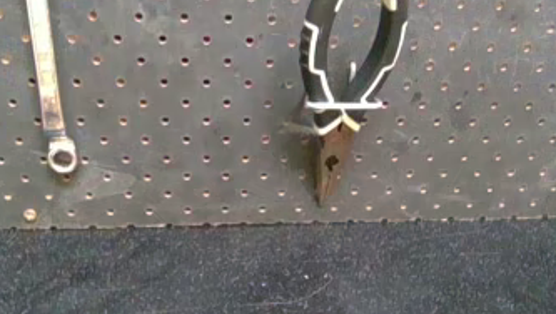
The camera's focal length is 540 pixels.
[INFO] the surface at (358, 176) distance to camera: 38.1 cm
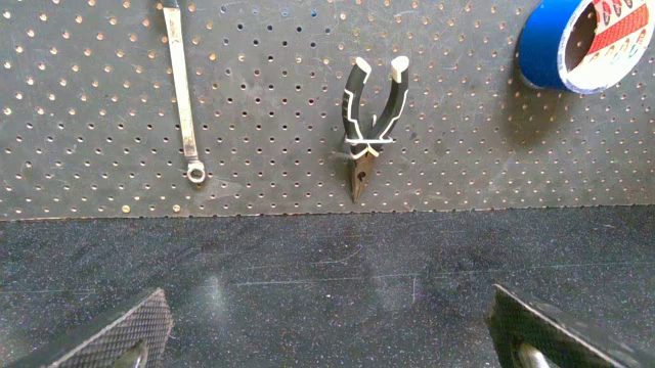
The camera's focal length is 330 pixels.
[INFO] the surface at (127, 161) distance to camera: 33.0 cm
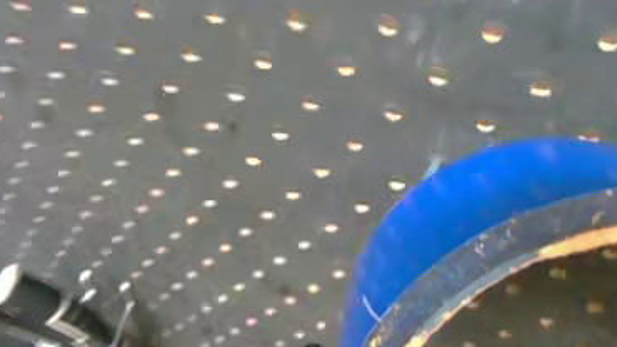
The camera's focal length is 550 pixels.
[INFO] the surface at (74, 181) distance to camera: 25.5 cm
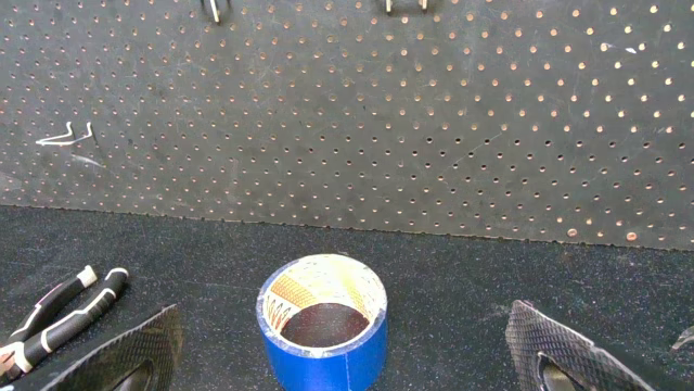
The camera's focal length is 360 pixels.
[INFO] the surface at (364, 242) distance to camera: 37.2 cm
